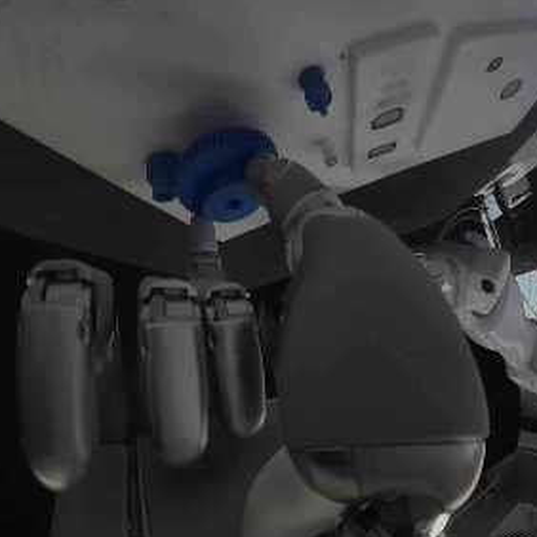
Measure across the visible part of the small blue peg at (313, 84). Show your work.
True span ~ 2.2 cm
Edges: (308, 67), (324, 114)
Span in the image = sqrt((324 - 308)**2 + (114 - 67)**2) = 50 px
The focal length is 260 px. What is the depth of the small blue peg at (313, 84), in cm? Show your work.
Depth = focal length * true span / span in the image = 260 * 2.2 / 50 = 11.4 cm
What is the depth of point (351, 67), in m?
0.119
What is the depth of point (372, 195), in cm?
30.4
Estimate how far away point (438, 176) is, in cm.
30.1
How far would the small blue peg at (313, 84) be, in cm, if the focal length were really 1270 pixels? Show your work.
Depth = focal length * true span / span in the image = 1270 * 2.2 / 50 = 55.9 cm
